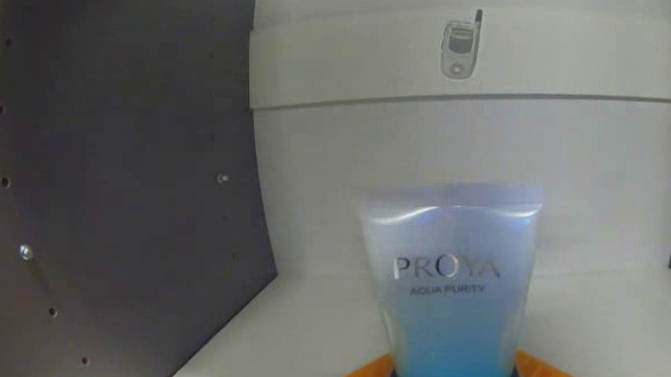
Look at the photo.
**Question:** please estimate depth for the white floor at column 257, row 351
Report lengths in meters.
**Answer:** about 0.213 meters

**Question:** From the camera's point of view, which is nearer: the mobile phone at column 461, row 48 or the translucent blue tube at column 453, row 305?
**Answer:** the translucent blue tube

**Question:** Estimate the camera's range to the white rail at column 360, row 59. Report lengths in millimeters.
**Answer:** about 249 millimeters

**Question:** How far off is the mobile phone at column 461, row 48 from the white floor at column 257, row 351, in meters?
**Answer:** about 0.259 meters

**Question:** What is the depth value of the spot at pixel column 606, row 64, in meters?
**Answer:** about 0.191 meters

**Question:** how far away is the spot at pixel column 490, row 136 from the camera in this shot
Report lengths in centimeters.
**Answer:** about 23.2 centimeters

